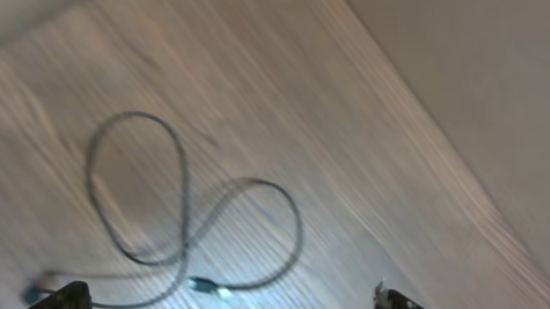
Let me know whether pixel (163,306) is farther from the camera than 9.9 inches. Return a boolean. true
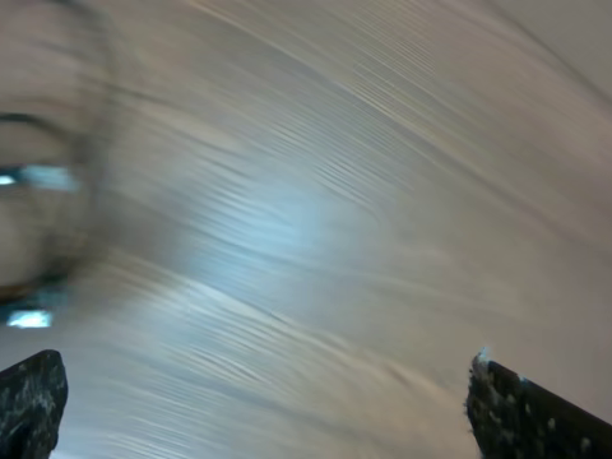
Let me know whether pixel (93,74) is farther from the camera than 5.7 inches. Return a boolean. true
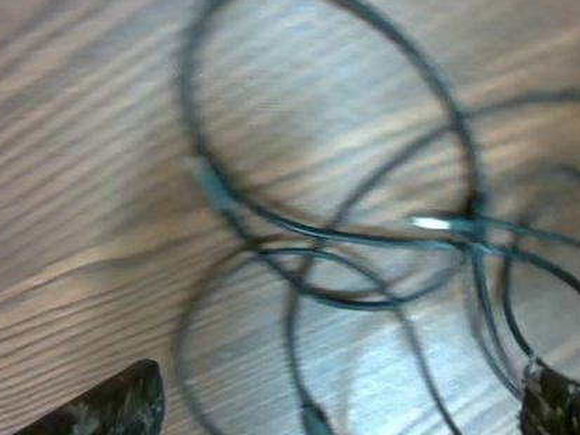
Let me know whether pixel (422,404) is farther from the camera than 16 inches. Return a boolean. false
